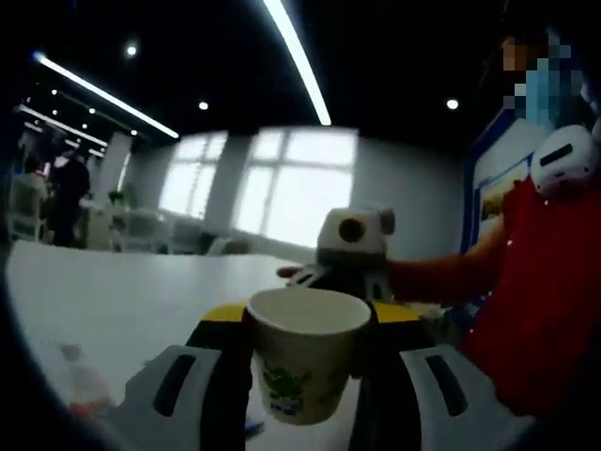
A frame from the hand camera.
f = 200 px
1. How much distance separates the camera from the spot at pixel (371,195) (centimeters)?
254.2 centimeters
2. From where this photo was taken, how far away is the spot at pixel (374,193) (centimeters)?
253.8 centimeters
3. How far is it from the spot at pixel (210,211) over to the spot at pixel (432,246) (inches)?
137.2 inches
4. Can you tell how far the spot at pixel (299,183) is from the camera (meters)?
2.850 meters
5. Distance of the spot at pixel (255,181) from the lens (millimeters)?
3042 millimeters
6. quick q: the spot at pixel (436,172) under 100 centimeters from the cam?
no
